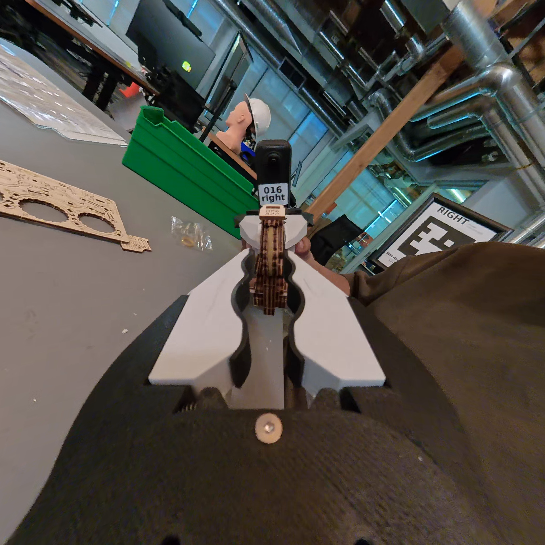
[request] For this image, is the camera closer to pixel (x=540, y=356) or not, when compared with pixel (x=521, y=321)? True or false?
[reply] True
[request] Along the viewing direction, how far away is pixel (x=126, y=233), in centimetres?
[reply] 26.4 cm
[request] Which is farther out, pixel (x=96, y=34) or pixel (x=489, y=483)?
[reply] Pixel (x=96, y=34)
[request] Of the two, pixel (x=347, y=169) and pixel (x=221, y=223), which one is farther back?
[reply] Pixel (x=347, y=169)
